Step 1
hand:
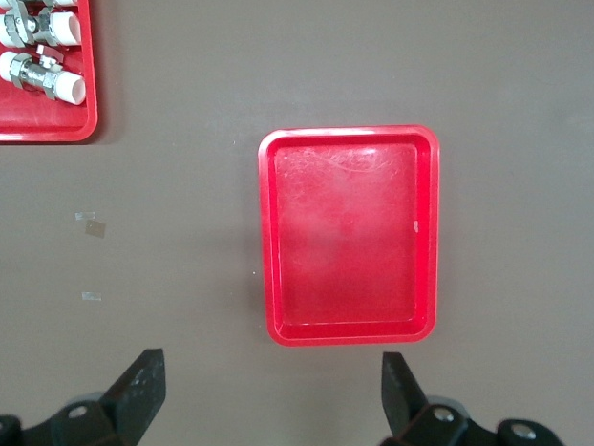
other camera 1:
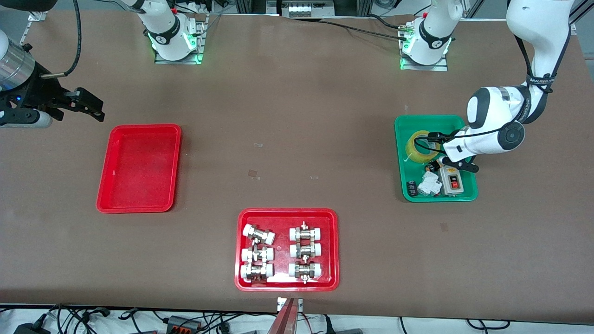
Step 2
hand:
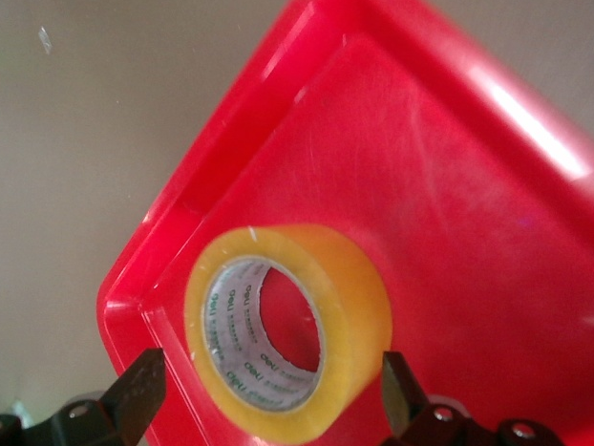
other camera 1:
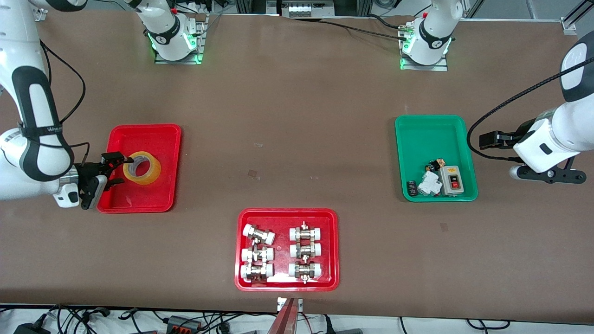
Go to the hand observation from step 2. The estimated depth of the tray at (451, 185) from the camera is 18.0 centimetres.
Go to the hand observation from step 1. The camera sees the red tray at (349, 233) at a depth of 58.5 centimetres.
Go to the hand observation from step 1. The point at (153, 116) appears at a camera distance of 56.2 centimetres.
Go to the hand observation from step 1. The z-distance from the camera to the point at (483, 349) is 61.2 centimetres.
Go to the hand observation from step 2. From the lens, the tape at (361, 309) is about 17.5 centimetres away.
